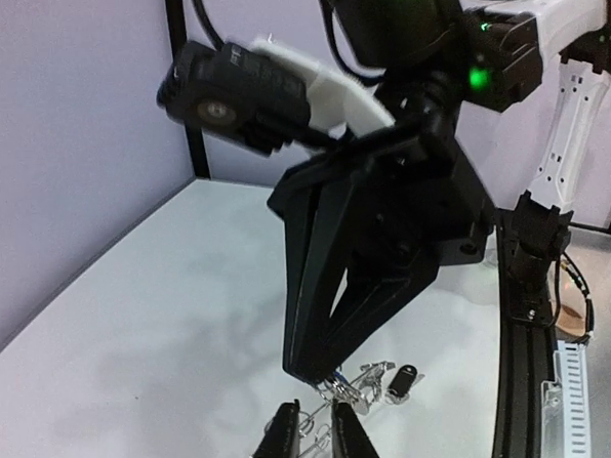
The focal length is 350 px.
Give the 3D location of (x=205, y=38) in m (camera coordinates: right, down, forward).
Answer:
(-0.227, -0.435, 0.700)

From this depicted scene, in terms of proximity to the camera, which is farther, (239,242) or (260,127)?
(239,242)

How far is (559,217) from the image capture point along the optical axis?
0.369 metres

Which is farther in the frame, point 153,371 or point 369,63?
point 153,371

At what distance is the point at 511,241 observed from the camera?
56.4 centimetres

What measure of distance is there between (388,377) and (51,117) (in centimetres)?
66.7

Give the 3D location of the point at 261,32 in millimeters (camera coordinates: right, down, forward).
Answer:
(-90, -409, 650)

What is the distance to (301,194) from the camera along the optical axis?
0.506ft

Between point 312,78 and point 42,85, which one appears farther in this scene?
point 42,85

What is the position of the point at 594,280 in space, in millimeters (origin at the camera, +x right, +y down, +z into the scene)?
(493, 87, 455)

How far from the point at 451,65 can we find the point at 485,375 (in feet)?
1.150

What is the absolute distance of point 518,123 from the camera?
0.556 m

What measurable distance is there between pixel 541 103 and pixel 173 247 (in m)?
0.737

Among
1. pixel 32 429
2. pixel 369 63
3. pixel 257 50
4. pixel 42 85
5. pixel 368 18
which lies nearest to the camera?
pixel 257 50

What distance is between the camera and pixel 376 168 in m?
0.135

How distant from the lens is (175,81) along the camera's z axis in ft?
0.364

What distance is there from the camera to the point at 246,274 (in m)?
0.551

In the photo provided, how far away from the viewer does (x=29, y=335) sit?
17.33 inches

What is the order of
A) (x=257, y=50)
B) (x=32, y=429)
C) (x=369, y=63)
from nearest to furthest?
1. (x=257, y=50)
2. (x=369, y=63)
3. (x=32, y=429)

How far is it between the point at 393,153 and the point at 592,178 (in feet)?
2.212

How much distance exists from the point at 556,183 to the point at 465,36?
0.292 metres

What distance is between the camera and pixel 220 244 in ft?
2.043

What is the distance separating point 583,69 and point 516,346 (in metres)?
0.357
